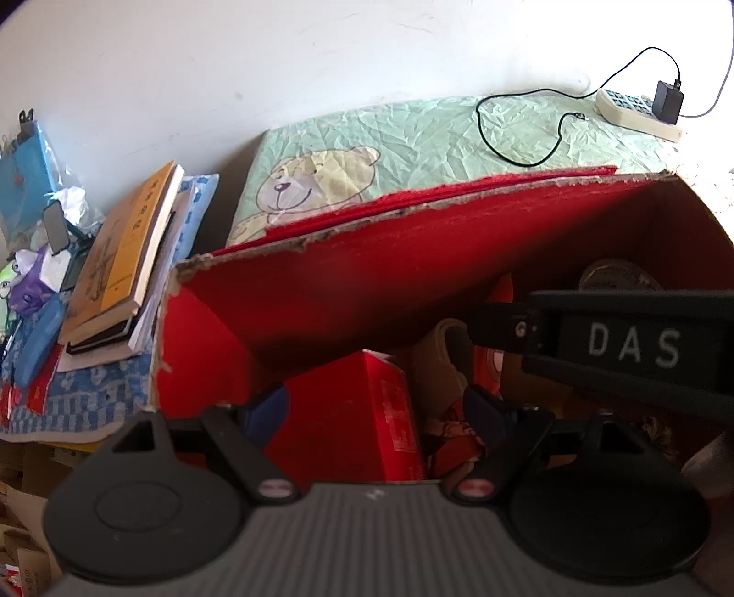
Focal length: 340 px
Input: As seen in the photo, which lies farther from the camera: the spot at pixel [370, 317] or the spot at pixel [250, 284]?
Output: The spot at pixel [370, 317].
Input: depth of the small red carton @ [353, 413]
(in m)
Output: 0.159 m.
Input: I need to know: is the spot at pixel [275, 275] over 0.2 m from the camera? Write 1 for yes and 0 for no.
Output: 0
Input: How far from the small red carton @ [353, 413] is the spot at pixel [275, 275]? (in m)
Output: 0.077 m.
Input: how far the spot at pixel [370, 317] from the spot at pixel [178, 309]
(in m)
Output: 0.112 m.
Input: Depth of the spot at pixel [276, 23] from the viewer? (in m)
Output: 0.351 m.
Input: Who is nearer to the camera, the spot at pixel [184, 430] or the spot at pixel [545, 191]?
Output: The spot at pixel [184, 430].
